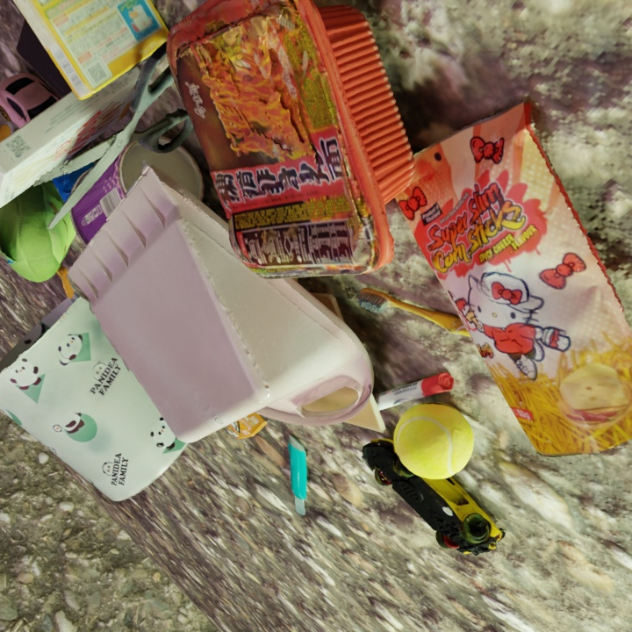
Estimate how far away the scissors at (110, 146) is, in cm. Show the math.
Edge pixels: (162, 50), (48, 228)
Real size across the view ≈ 16.6 cm
Size in the image = √((162 - 48)² + (228 - 50)²) = 211 px
Focal length ≈ 810 px
Depth = focal length · real size / size in the image = 810 · 16.6 / 211 = 63.7 cm
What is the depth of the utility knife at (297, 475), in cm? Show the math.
Edge pixels: (295, 438), (302, 515)
Real size across the view ≈ 10.3 cm
Size in the image = √((302 - 295)² + (515 - 438)²) = 77 px
Depth = focal length · real size / size in the image = 810 · 10.3 / 77 = 108.4 cm
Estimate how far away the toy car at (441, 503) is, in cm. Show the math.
Edge pixels: (373, 439), (486, 552)
Real size across the view ≈ 15.5 cm
Size in the image = √((486 - 373)² + (552 - 439)²) = 160 px
Depth = focal length · real size / size in the image = 810 · 15.5 / 160 = 78.5 cm
